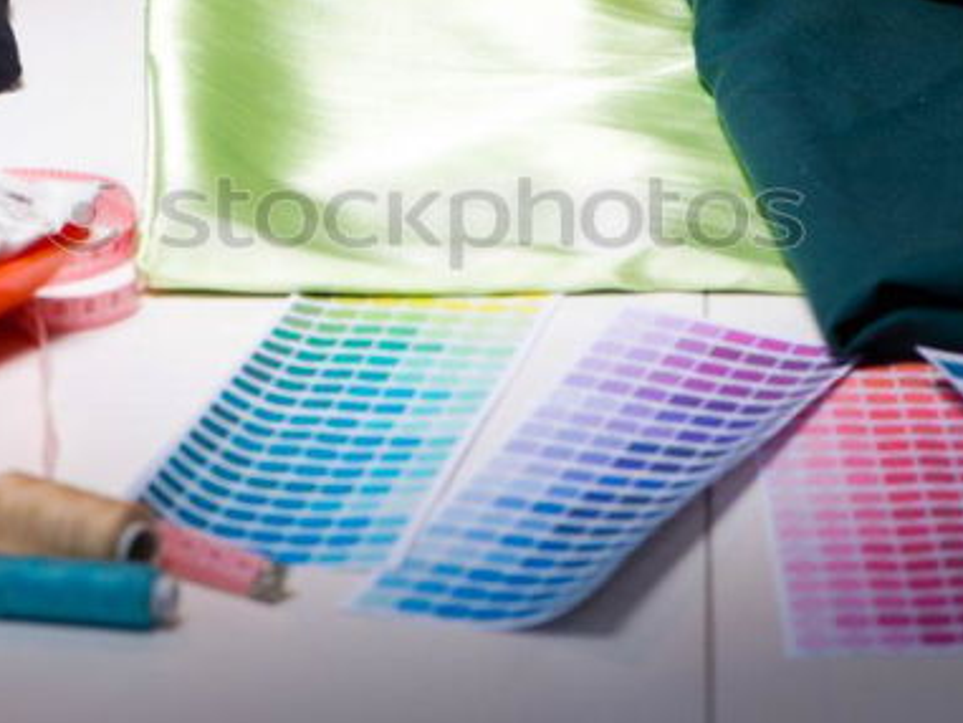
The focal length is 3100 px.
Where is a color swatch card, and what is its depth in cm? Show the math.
Pixel: (600, 468)
Opposite edges: (367, 610), (787, 342)
Apparent span = √((787 − 367)² + (610 − 342)²) = 498 px
Actual span ≈ 16.2 cm
Distance from the camera = focal length × actual span / apparent span = 3100 × 16.2 / 498 = 100.8 cm
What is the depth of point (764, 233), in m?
1.198
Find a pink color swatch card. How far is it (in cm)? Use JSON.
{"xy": [911, 527], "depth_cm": 97.9}
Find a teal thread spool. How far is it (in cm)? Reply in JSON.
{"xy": [74, 592], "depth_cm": 92.0}
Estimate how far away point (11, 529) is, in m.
0.943
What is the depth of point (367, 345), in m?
1.094
